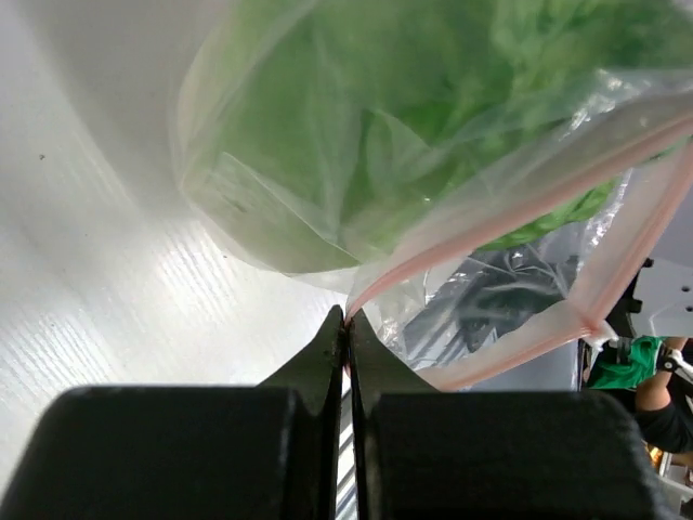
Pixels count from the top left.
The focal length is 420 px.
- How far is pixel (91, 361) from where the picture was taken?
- 18.7cm from the camera.
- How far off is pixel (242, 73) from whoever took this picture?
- About 20.7cm from the camera.
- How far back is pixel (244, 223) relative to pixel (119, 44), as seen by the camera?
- Depth difference is 4.8cm.
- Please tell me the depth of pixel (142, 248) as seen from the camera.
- It's roughly 19.6cm from the lens.
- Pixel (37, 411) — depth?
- Depth: 17.4cm.
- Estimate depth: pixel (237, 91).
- Maybe 20.7cm.
